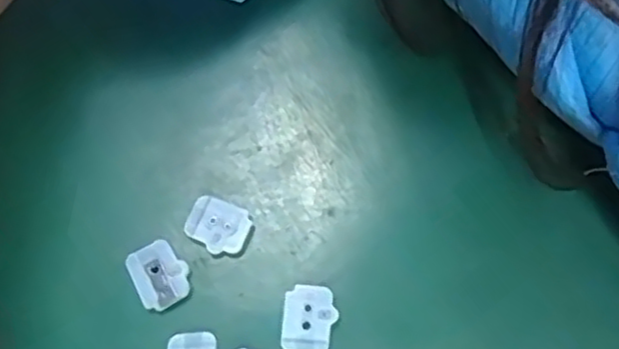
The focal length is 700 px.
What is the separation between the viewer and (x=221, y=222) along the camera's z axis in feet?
0.789

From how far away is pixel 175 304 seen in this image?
0.237 m

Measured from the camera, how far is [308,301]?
0.230 metres

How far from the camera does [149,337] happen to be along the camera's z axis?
0.770 ft

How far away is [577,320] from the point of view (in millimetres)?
228

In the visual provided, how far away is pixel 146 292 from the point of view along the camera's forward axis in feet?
0.777

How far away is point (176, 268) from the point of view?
238 millimetres

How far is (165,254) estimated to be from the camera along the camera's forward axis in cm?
24.0
